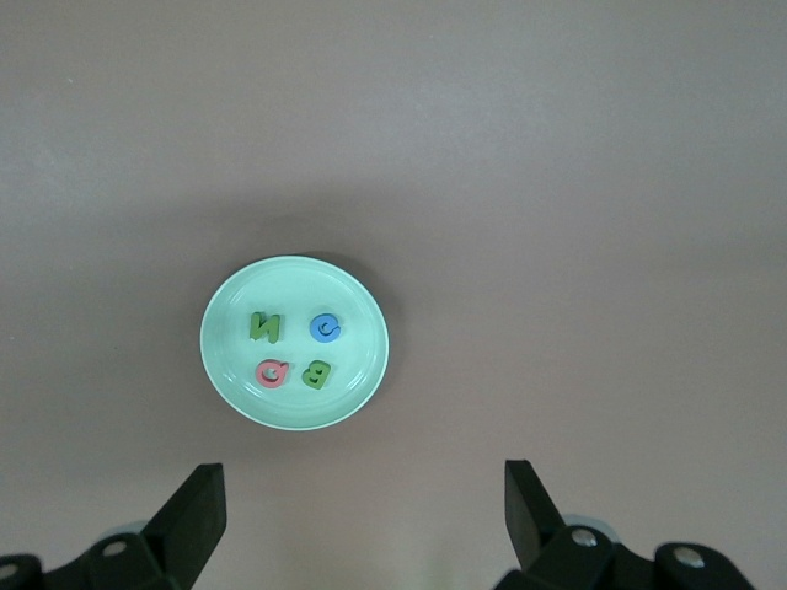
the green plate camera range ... 52.9 cm.
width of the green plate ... 19.7 cm.
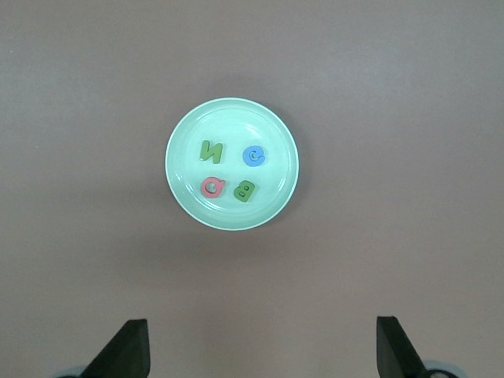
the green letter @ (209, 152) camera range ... 59.1 cm.
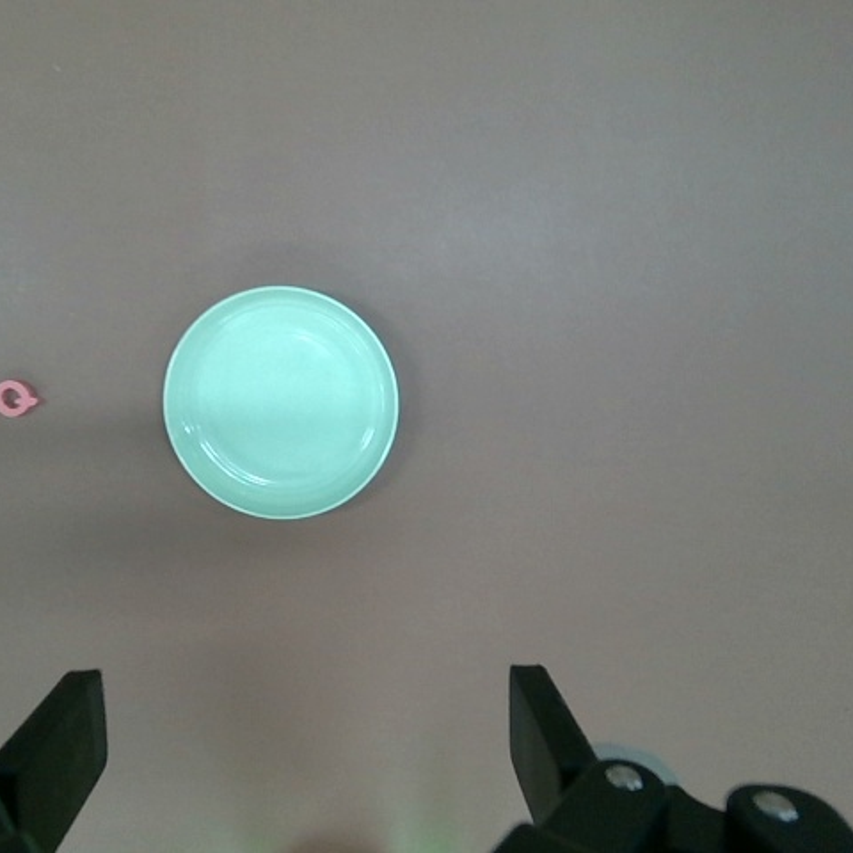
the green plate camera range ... 60.0 cm.
